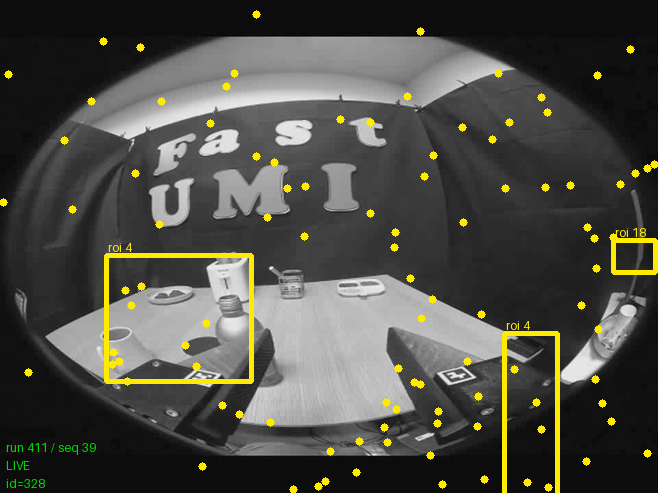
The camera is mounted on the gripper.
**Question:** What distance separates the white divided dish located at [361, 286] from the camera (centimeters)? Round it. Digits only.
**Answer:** 80

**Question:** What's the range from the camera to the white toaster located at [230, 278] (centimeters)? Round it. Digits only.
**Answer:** 69

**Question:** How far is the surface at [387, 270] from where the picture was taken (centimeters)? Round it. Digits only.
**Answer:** 101

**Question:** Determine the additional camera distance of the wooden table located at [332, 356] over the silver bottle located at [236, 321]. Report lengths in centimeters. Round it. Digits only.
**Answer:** 14

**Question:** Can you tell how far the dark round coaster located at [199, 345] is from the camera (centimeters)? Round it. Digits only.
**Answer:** 41

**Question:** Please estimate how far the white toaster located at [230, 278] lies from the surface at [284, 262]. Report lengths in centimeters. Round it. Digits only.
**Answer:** 31

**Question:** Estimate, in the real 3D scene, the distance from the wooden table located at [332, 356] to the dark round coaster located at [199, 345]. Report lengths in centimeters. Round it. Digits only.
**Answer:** 32

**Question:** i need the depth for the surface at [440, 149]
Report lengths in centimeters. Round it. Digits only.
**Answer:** 95

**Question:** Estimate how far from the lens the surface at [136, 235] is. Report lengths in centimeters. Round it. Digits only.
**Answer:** 87

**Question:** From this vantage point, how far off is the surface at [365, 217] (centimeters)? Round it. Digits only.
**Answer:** 99

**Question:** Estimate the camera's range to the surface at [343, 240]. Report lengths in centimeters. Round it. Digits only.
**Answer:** 98

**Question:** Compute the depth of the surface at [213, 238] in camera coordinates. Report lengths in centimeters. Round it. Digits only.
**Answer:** 93

